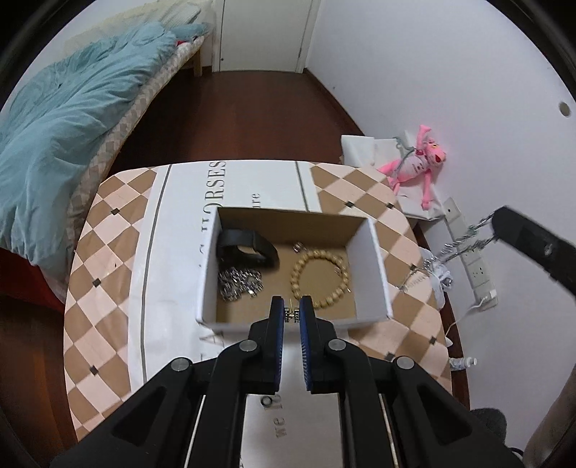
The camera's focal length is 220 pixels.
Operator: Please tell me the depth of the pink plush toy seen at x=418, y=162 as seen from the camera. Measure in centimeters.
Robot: 69.8cm
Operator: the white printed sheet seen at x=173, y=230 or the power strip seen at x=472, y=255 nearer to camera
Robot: The white printed sheet
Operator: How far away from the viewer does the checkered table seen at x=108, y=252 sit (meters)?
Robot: 0.237m
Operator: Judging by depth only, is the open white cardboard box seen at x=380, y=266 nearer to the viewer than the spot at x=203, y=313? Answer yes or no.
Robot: No
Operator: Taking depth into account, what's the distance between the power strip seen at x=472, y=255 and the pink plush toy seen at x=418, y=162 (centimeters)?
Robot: 40.4cm
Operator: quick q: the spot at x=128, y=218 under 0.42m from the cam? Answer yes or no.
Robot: Yes
